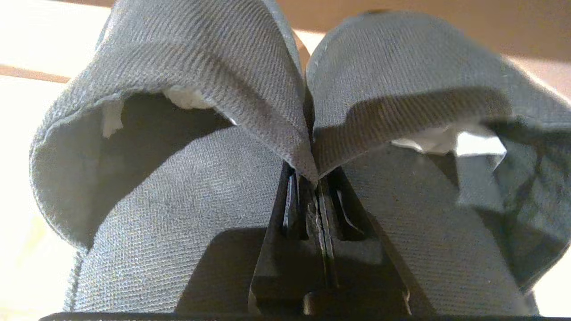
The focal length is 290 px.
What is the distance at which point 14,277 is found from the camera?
0.963 ft

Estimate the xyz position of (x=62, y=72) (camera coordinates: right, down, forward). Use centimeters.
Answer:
(-18.3, -7.2, 23.2)

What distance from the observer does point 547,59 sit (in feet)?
0.676

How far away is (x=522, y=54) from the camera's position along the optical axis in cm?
20.8

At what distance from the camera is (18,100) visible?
30.8cm

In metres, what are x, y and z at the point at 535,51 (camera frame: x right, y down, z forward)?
(0.182, -0.080, 0.207)

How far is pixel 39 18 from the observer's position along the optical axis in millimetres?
238

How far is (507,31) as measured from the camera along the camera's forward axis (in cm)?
21.0

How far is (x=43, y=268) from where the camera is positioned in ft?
0.961

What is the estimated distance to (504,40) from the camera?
21.0 centimetres

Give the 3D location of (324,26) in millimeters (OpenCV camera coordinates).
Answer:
(30, -103, 219)

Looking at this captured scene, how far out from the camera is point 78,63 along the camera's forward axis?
0.230 metres
